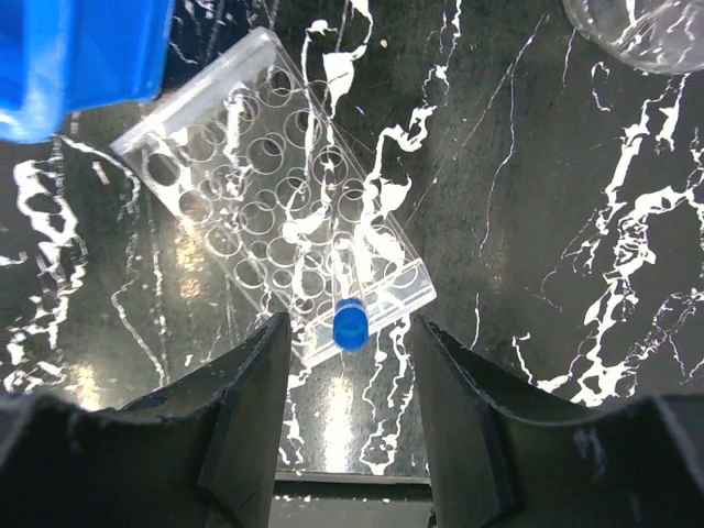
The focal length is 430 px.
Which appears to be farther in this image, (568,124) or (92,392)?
(92,392)

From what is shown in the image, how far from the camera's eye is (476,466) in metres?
0.072

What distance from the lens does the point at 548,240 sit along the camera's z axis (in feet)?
0.748

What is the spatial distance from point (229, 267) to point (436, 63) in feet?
0.469

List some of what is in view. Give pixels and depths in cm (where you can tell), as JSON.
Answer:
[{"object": "blue-capped tube", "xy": [350, 321], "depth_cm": 14.6}, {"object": "clear plastic tube rack", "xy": [254, 177]}]

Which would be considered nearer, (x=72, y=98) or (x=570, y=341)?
(x=72, y=98)

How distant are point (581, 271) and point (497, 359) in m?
0.070

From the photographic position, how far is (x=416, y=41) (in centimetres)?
18.6

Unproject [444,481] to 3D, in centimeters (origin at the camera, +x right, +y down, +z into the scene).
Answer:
(2.0, 4.8, 9.7)

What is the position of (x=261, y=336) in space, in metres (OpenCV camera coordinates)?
(-0.027, 0.019, 0.120)

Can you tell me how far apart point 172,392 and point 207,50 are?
16.0cm

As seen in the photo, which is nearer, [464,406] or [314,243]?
[464,406]

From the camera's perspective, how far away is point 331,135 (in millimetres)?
201

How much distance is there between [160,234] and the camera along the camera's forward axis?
22.1 centimetres

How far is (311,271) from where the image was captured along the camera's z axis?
0.756 feet

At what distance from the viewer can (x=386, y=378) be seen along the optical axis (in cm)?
26.5

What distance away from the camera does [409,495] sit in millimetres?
312

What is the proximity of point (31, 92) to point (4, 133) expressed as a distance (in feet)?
0.048
